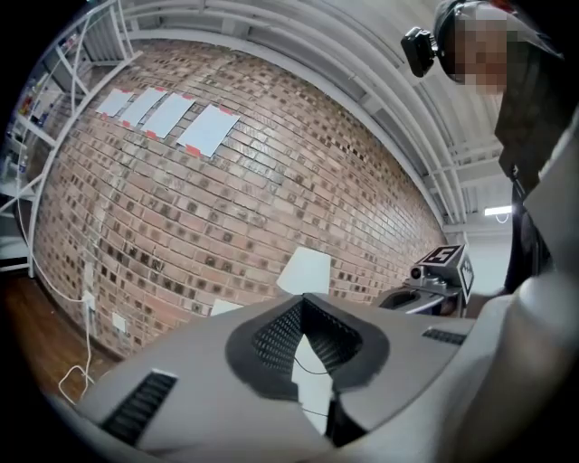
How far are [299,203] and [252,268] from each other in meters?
0.404

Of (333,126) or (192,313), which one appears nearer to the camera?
(192,313)

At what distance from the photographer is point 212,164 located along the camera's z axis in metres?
0.542

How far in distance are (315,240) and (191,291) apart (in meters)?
0.656

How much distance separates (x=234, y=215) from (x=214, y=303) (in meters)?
0.392

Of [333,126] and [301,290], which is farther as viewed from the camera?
[333,126]

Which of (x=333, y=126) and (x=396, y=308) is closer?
(x=396, y=308)

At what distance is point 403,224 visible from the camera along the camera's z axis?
3.824 feet

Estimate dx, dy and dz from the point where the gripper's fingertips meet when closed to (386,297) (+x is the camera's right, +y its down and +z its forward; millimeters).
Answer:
(123, 53, 60)

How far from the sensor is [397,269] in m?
1.098

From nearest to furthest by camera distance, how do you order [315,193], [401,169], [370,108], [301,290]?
[301,290], [315,193], [370,108], [401,169]

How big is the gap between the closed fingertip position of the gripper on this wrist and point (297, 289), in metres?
0.357

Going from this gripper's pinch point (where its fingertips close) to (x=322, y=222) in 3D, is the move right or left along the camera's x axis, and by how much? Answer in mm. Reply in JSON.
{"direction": "right", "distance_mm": 126}

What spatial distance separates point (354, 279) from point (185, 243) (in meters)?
0.978

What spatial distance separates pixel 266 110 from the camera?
65.6cm

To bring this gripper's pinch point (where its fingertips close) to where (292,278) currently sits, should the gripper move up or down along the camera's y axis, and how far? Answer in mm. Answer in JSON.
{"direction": "down", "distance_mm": 125}

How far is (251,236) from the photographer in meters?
0.606

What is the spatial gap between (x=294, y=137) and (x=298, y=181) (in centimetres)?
28.7

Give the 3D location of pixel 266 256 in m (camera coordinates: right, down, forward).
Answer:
(-0.154, 0.140, 0.630)

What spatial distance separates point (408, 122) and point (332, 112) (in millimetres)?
875

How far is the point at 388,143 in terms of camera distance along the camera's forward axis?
1190 mm

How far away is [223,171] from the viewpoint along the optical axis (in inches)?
22.23

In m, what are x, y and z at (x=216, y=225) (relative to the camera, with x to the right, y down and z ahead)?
(-0.360, -0.006, 0.545)

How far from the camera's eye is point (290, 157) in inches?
27.87

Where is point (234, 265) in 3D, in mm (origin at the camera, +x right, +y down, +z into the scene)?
(-288, 173, 568)

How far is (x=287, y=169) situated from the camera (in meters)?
0.695

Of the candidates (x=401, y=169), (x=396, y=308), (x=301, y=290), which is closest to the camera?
(x=396, y=308)
